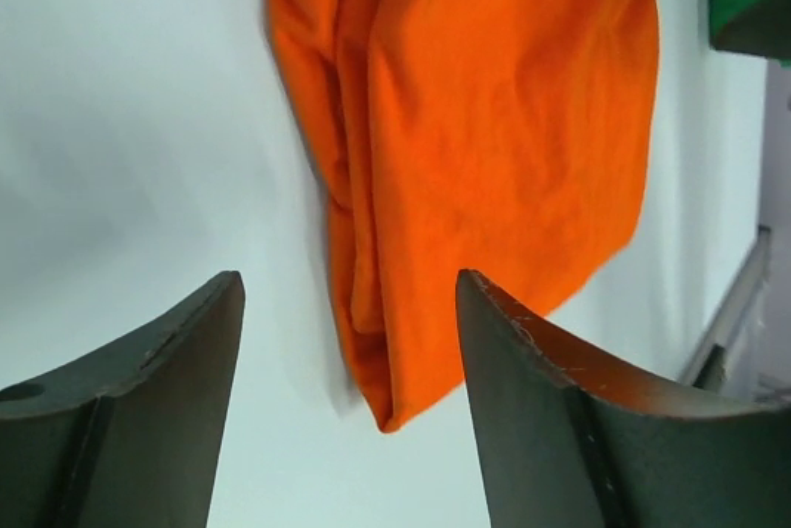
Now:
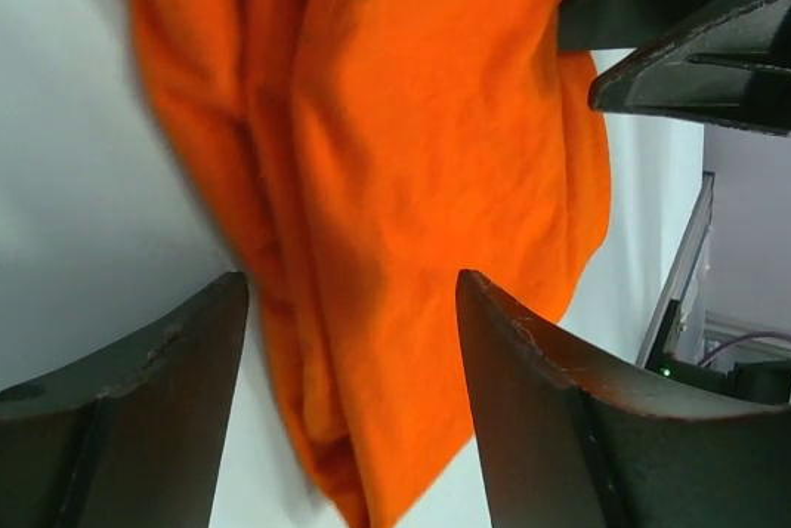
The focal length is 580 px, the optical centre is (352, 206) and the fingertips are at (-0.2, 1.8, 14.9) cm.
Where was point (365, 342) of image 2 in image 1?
[404, 246]
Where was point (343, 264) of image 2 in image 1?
[394, 182]
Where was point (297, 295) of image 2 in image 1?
[356, 201]
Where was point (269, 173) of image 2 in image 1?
[347, 103]
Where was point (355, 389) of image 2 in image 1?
[393, 284]
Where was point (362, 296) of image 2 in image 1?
[405, 208]
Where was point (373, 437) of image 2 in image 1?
[402, 330]
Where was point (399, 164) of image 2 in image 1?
[442, 114]
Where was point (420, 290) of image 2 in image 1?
[452, 221]
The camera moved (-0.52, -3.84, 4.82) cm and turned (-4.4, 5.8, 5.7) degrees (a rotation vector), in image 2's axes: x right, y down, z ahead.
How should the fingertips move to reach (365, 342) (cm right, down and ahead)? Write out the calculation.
Match in image 1: (404, 246)
Lens distortion: small
Corrected for the turn = (404, 246) rotated by (4.4, -5.8, -5.7) degrees = (347, 199)
Parallax in y = 199 − 342 = -143 px
Pixels from centre = 199 − 206 = -7 px
Depth = (focal length × move down − pixels from centre × move ahead) / parallax = (580 × (-3.84) − (-7) × 4.82) / (-143) = (-2227.2 − (-33.74)) / (-143) = -2193.46 / (-143) = 15.3 cm
Right of the camera = (x − centre x) × depth / focal length = (365 − 352) × 15.3 / 580 = 0.3 cm
Down from the camera = (y − centre y) × depth / focal length = (342 − 206) × 15.3 / 580 = 3.6 cm
Offset = (right, down, depth) − fingertips = (0.3, 3.6, 15.3) − (-0.2, 1.8, 14.9) = (0.5, 1.8, 0.4) cm
Between the fingers? maybe
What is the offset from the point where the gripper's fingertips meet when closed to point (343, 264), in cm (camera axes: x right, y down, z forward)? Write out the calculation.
Match in image 1: (394, 182)
Lens distortion: small
Corrected for the turn = (394, 182) rotated by (4.4, -5.8, -5.7) degrees = (331, 136)
Parallax in y = 136 − 264 = -128 px
Pixels from centre = 136 − 206 = -70 px
Depth = (focal length × move down − pixels from centre × move ahead) / parallax = (580 × (-3.84) − (-70) × 4.82) / (-128) = (-2227.2 − (-337.4)) / (-128) = -1889.8 / (-128) = 14.8 cm
Right of the camera = (x − centre x) × depth / focal length = (343 − 352) × 14.8 / 580 = -0.2 cm
Down from the camera = (y − centre y) × depth / focal length = (264 − 206) × 14.8 / 580 = 1.5 cm
Offset = (right, down, depth) − fingertips = (-0.2, 1.5, 14.8) − (-0.2, 1.8, 14.9) = (0.0, -0.3, -0.1) cm
Between the fingers? yes
